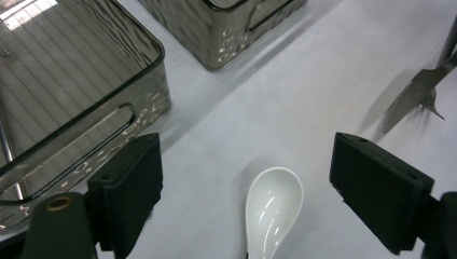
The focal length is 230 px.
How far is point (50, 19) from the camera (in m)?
0.21
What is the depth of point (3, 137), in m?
0.18
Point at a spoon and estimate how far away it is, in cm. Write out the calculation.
Pixel: (275, 194)
Edge pixels: (246, 213), (299, 213)
Size in the image = 299 - 246 = 53 px
Actual size ≈ 4.3 cm
Depth = focal length × actual size / size in the image = 230 × 4.3 / 53 = 18.7 cm
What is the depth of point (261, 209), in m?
0.19
